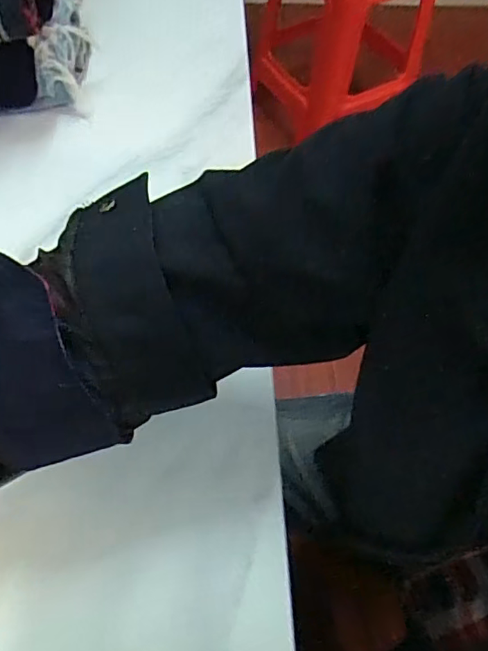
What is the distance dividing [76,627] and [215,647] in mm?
88

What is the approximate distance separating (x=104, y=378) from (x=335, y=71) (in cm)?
143.2

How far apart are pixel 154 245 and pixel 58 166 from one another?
1.237 ft

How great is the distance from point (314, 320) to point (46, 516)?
22.5 cm

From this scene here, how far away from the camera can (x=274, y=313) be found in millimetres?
306

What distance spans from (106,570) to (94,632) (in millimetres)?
36

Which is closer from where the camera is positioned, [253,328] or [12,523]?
[253,328]

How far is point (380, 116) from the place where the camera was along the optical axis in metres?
0.286

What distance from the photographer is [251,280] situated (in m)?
0.295

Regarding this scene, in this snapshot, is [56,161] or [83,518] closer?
[83,518]

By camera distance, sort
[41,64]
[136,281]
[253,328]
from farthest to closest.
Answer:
1. [41,64]
2. [253,328]
3. [136,281]

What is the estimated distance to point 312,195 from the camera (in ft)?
0.974

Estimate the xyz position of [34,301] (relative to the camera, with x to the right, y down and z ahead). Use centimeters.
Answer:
(-10.1, -1.1, 25.6)

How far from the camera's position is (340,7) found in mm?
1362

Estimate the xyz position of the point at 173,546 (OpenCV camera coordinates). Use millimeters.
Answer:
(-48, 150, 364)

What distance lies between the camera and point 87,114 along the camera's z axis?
1.954 ft

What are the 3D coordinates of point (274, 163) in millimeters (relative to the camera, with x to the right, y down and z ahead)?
(16, -89, 301)

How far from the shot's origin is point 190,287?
11.17 inches

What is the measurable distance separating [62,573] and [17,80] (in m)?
0.477

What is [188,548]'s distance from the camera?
1.195 feet

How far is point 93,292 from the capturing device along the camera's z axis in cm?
26.7

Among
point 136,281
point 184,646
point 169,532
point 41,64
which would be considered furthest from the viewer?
point 41,64

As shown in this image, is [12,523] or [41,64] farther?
[41,64]
